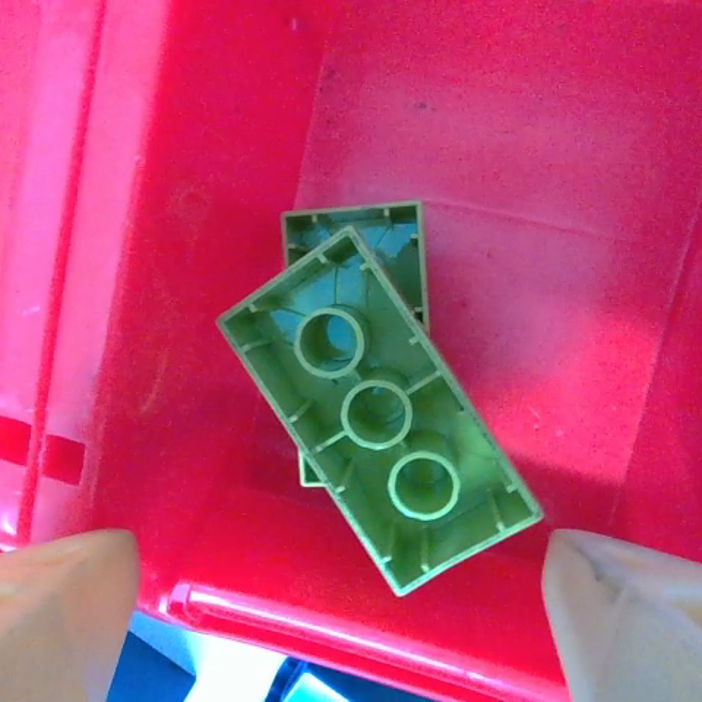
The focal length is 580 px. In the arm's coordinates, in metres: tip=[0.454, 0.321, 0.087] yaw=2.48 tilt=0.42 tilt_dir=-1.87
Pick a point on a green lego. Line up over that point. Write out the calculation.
Green lego: pixel (379, 410)
Spot straight below the gripper: (352, 522)
Offset right in the image ≈ 0.004 m
Offset up in the image ≈ 0.019 m
Image right, in the arm's axes = (cos(yaw), sin(yaw)) = (cos(2.48), sin(2.48)) = (-0.789, 0.614)
Image up, in the arm's axes = (-sin(yaw), cos(yaw)) = (-0.614, -0.789)
Move = offset right × image right + offset up × image up = 0.004 × (-0.789, 0.614) + 0.019 × (-0.614, -0.789) = (-0.015, -0.013) m
New position = tip + move = (0.454, 0.321) + (-0.015, -0.013) = (0.439, 0.308) m
Length of the move = √((-0.015)² + (-0.013)²) = 0.01985 m
Already lined up (within 0.02 m)? 0.01985 < 0.02, so yes
